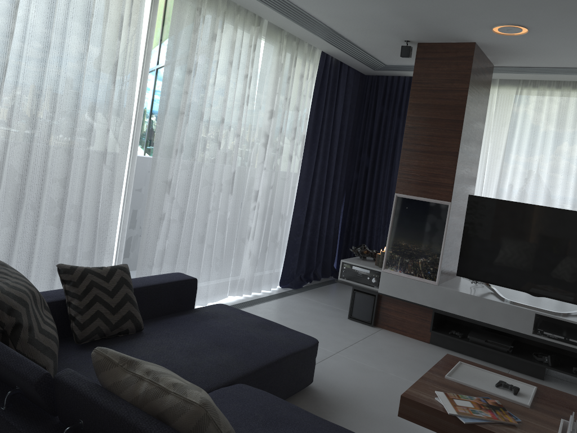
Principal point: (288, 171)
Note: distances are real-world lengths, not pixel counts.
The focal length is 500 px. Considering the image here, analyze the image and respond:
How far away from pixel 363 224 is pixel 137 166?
316 cm

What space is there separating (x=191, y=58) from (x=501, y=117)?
3.48 m

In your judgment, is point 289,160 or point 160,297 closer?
point 160,297

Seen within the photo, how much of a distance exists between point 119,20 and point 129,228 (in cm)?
152

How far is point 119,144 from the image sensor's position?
3.41 metres

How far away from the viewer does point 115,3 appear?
10.6 feet

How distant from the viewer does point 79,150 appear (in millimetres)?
3188

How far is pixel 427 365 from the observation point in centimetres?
370

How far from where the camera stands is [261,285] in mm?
4941

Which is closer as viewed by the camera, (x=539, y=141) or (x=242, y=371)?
(x=242, y=371)

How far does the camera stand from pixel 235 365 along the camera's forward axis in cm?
244

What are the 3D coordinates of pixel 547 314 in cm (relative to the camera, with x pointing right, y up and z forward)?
(192, -105, 369)

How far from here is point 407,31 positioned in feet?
13.5

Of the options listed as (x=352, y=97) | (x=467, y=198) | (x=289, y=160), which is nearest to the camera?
(x=467, y=198)

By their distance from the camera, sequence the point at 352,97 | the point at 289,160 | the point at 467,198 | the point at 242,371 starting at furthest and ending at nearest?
the point at 352,97
the point at 289,160
the point at 467,198
the point at 242,371

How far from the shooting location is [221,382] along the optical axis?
226 centimetres

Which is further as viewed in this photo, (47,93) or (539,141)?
(539,141)

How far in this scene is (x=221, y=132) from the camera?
4114 millimetres

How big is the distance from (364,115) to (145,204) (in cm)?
321

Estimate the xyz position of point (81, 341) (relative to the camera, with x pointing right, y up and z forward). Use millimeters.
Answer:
(-980, -804, 2357)

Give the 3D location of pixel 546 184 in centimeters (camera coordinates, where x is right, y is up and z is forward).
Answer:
(267, -12, 516)

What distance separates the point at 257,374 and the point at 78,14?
2.34 m

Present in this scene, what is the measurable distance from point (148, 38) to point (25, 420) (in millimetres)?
2691
